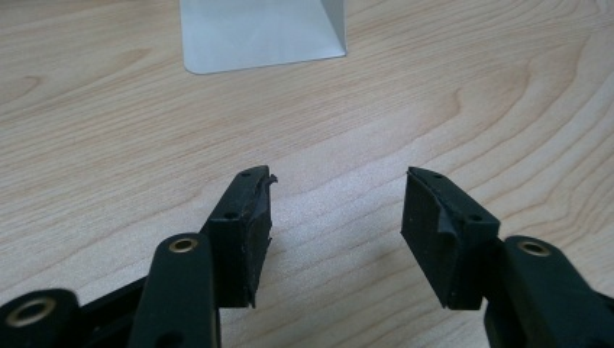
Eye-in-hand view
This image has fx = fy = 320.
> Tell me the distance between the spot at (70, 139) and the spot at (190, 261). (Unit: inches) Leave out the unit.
4.3
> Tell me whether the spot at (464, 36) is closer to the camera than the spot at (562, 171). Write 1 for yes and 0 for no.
0
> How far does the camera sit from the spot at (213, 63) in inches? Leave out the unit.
6.4
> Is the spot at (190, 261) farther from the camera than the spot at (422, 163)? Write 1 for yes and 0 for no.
0
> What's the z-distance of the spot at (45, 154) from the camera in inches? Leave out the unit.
5.0
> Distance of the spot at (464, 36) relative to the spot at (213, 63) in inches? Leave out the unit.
5.7
